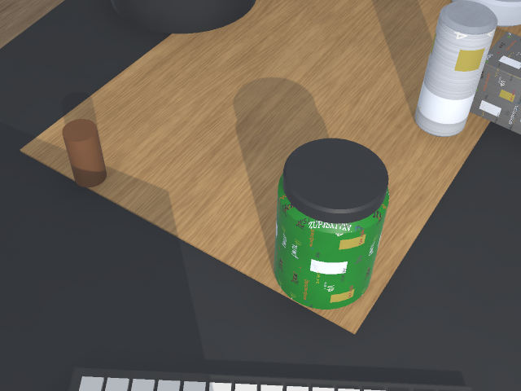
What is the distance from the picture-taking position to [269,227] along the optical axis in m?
0.618

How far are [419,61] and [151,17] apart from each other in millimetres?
326

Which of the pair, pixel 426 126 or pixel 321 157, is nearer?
pixel 321 157

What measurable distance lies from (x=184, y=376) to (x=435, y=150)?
0.354 m

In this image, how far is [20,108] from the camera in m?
0.728

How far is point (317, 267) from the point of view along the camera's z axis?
511 mm

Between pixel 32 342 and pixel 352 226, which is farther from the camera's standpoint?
pixel 32 342

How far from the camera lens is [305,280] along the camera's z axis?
0.529 meters

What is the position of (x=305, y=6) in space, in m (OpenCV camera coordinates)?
(0.059, -0.246, 0.871)

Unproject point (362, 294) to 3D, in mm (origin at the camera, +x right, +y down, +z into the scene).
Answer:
(86, 83, 562)

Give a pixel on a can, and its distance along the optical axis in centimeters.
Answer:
(454, 67), 63.6 centimeters

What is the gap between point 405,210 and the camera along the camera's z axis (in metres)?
0.635

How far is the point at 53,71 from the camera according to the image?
0.773 meters

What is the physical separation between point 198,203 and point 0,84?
294 millimetres

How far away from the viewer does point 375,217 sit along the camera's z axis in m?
0.487

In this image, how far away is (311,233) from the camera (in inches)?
19.11

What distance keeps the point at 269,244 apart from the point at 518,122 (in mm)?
304

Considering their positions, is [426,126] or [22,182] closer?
[22,182]
